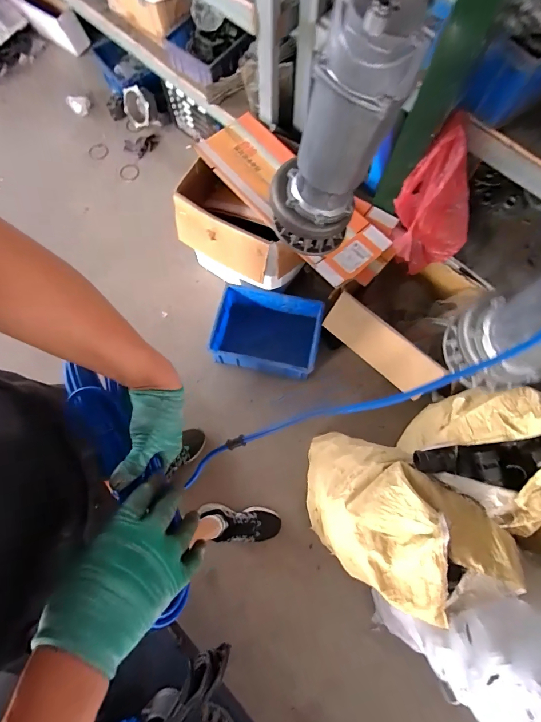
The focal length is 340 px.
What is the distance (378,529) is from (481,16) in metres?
1.06

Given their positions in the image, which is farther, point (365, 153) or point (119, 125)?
point (119, 125)

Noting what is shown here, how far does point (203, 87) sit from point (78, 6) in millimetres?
851

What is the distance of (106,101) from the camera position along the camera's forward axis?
5.853ft

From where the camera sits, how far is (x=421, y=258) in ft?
3.79

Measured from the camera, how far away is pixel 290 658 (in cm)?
115.6

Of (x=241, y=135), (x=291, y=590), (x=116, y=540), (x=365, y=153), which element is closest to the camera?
(x=116, y=540)

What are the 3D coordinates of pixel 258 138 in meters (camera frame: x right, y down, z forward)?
(-0.044, -0.796, 1.227)

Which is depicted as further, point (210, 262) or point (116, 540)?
point (210, 262)

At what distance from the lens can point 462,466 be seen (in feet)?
2.90

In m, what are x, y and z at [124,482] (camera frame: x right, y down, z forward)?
(-0.165, 0.137, 0.388)

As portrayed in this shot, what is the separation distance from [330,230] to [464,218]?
1.749ft

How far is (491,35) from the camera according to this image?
2.127ft

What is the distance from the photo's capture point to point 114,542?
33.0cm

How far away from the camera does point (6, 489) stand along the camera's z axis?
313mm

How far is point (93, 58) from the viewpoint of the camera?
5.875ft

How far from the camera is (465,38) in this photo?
65.8cm

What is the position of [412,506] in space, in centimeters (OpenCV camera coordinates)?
(32.6, 33.5, 78.9)

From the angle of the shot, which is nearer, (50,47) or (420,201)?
(420,201)

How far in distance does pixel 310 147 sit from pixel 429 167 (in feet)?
1.66

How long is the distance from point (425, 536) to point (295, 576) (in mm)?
783

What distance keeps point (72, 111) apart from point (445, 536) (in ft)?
8.38

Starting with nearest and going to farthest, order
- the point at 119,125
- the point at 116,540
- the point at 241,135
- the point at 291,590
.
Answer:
the point at 116,540, the point at 241,135, the point at 291,590, the point at 119,125
